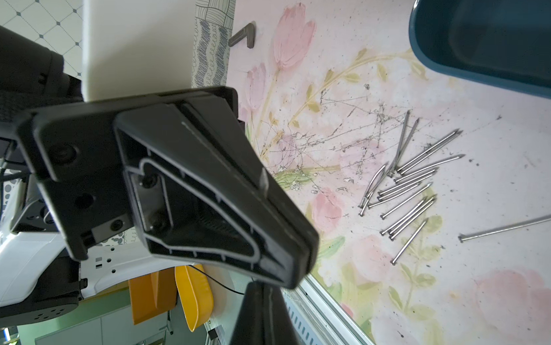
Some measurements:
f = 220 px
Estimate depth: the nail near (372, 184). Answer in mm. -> 327 millimetres, roughly.
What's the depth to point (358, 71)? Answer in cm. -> Maybe 32.9 centimetres.
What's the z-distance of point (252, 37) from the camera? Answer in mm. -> It's about 509 millimetres away.
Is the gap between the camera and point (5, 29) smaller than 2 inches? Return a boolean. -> false
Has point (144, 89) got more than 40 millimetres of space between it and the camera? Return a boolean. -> true
